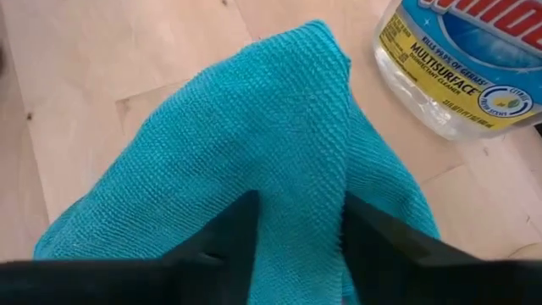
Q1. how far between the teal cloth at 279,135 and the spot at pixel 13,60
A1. 17.1 centimeters.

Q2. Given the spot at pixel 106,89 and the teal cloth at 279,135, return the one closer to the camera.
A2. The teal cloth at 279,135.

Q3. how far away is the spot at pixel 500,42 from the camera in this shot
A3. 11.1 centimeters.

